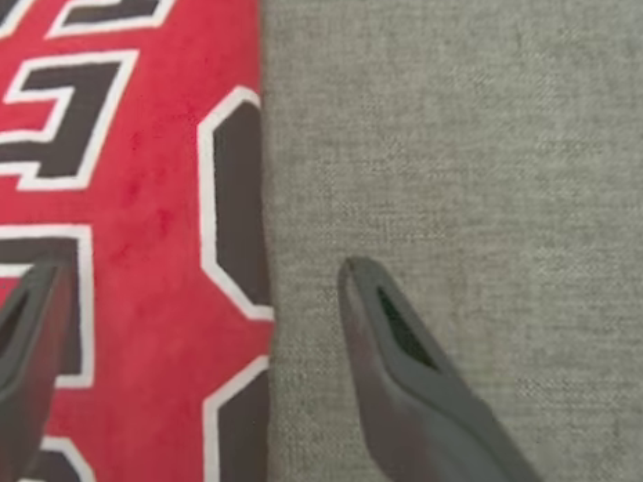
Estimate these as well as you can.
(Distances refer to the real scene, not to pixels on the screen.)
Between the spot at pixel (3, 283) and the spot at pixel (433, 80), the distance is 0.095 m.
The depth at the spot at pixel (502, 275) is 0.136 m.
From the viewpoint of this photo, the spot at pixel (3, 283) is 0.108 m away.
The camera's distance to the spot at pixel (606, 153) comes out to 0.142 m.
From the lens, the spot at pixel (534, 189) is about 0.140 m away.
